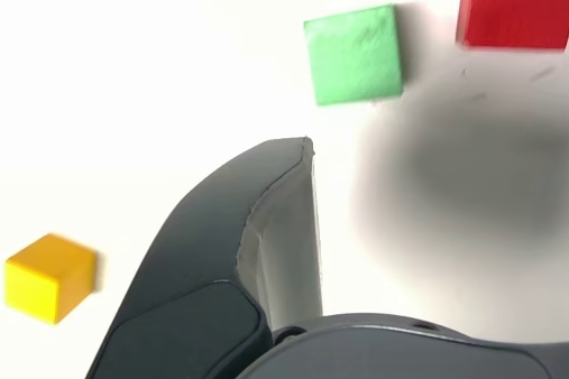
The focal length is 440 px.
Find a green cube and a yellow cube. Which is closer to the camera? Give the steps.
Green cube: pixel (351, 46), depth ≈ 19.1 cm
Yellow cube: pixel (49, 274), depth ≈ 28.7 cm
Depths: 19.1 < 28.7
Answer: green cube
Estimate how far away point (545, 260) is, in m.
0.25
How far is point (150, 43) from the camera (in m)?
0.25
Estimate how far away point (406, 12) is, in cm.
21.6
